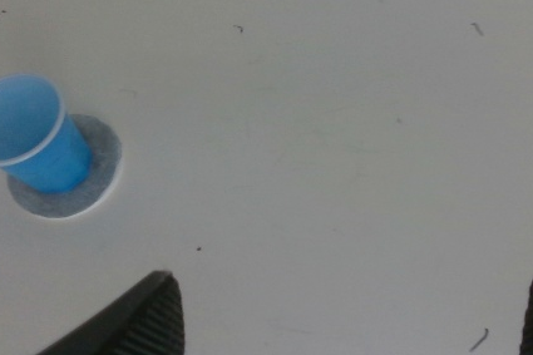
Input: How much does the wrist need to advance for the fingertips to be even with the cup near <19, 134>? A rough figure will do. Say it as you would aloud.
Output: Twenty-eight centimetres
Input: Which way to the cup near <19, 134> from the tool tip, left or right?
Output: Left
